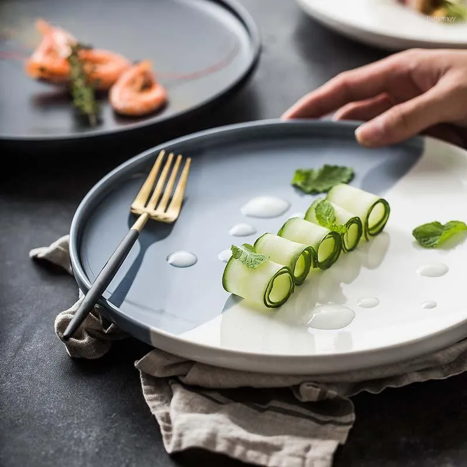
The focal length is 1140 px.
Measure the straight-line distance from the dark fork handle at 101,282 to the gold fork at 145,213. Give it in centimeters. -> 10.5
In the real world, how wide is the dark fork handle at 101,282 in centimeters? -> 0.8
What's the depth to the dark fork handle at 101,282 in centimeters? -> 75.6
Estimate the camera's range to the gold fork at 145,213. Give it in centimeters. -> 84.7
